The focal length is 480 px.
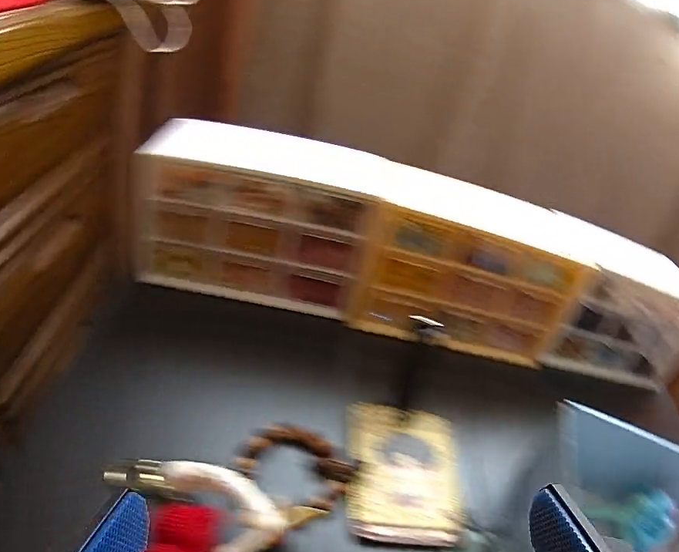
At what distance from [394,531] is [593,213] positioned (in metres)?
0.94

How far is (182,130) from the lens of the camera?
0.37 metres

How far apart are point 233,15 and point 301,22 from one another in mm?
142

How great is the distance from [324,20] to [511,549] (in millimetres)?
834

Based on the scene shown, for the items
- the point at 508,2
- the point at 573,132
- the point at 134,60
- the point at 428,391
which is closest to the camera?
the point at 428,391

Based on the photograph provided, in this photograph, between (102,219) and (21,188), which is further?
(102,219)

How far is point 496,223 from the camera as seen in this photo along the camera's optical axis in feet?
1.19

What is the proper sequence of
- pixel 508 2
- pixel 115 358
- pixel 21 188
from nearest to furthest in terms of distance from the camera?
pixel 115 358 < pixel 21 188 < pixel 508 2

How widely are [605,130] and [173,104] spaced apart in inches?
32.69

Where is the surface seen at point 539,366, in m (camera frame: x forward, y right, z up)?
(0.421, 0.193, -0.081)

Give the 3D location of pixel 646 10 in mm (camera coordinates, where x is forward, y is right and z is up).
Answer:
(704, 608, 575)

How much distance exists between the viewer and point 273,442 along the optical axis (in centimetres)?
28.0

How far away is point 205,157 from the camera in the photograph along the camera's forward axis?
334mm

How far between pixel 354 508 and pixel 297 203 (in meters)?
0.22

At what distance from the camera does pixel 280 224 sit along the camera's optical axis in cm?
36.3

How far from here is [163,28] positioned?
46.9 centimetres

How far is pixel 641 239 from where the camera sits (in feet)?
3.20

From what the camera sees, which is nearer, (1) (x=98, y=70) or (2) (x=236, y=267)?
(2) (x=236, y=267)

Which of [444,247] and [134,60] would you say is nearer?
[444,247]

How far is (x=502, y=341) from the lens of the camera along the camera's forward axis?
410 millimetres

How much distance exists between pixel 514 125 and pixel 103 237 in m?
0.77

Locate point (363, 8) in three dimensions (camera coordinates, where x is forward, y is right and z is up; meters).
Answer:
(0.757, 0.043, 0.485)

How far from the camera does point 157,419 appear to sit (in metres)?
0.27
